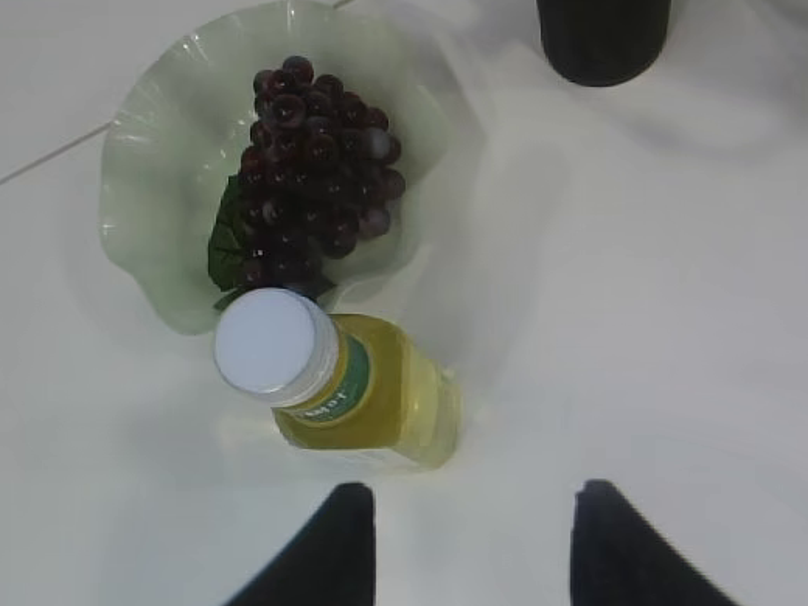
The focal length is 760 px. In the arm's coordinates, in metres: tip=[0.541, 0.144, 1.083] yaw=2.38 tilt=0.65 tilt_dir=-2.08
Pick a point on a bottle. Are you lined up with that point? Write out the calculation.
Bottle: pixel (345, 387)
Where the gripper would land if lowered straight down: (568, 539)
Error right in the picture ≈ -0.076 m
Error up in the picture ≈ 0.055 m
Picture right, in the arm's axes = (cos(yaw), sin(yaw)) = (cos(2.38), sin(2.38)) = (-0.724, 0.690)
Picture up, in the arm's axes = (-sin(yaw), cos(yaw)) = (-0.690, -0.724)
Move = error right × picture right + error up × picture up = -0.076 × (-0.724, 0.690) + 0.055 × (-0.690, -0.724) = (0.017, -0.092) m
New position = tip + move = (0.541, 0.144) + (0.017, -0.092) = (0.558, 0.052) m
Distance to move = √(0.017² + (-0.092)²) = 0.094 m
Lined up (within 0.02 m)? 0.094 ≥ 0.02, so no
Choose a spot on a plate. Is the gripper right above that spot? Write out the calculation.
Plate: pixel (156, 173)
Where the gripper would land if lowered straight down: (568, 539)
Error right in the picture ≈ -0.258 m
Error up in the picture ≈ 0.225 m
Picture right, in the arm's axes = (cos(yaw), sin(yaw)) = (cos(2.38), sin(2.38)) = (-0.724, 0.690)
Picture up, in the arm's axes = (-sin(yaw), cos(yaw)) = (-0.690, -0.724)
Move = error right × picture right + error up × picture up = -0.258 × (-0.724, 0.690) + 0.225 × (-0.690, -0.724) = (0.032, -0.341) m
New position = tip + move = (0.541, 0.144) + (0.032, -0.341) = (0.573, -0.197) m
Distance to move = √(0.032² + (-0.341)²) = 0.342 m
Lined up (within 0.02 m)? 0.342 ≥ 0.02, so no
